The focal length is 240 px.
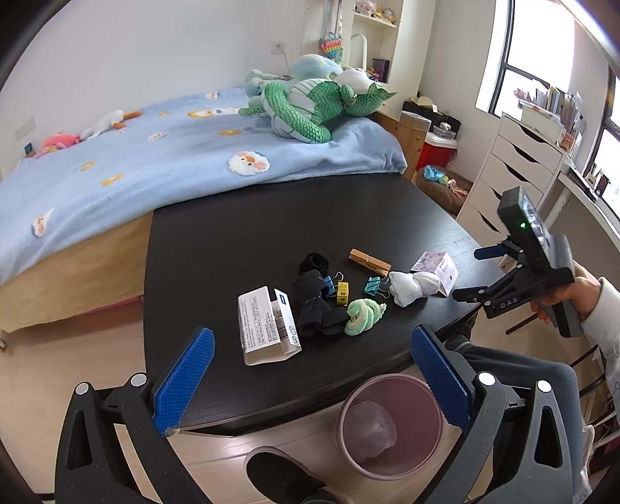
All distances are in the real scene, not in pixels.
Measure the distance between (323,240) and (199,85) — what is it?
1367mm

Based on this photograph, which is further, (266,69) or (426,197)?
(266,69)

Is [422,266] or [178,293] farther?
[422,266]

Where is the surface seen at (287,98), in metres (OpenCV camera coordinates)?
(-0.064, -0.416, 0.500)

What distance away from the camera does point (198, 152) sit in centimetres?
49.5

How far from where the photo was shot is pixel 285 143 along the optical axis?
49.6 centimetres

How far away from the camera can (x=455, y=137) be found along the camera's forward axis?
1386mm

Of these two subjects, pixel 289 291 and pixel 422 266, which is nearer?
pixel 289 291

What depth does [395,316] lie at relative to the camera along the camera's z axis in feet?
0.922

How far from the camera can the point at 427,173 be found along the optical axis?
129.2 centimetres

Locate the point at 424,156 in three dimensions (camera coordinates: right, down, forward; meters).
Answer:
(0.780, -0.737, 1.417)

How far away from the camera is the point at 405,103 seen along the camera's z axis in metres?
1.411

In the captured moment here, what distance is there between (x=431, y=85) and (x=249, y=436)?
2296 millimetres

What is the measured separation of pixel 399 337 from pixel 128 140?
3.459 feet

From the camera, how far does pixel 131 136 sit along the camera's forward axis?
25.49 inches

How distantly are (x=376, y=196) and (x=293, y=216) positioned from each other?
0.191 meters

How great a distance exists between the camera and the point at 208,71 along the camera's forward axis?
0.953 meters
